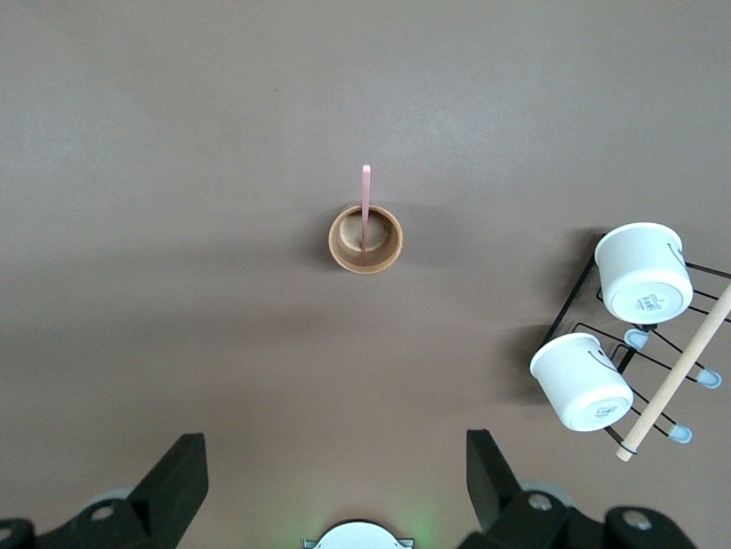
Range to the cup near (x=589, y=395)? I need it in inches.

Approximately 19.2 inches.

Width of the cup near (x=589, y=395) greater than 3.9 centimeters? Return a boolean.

true

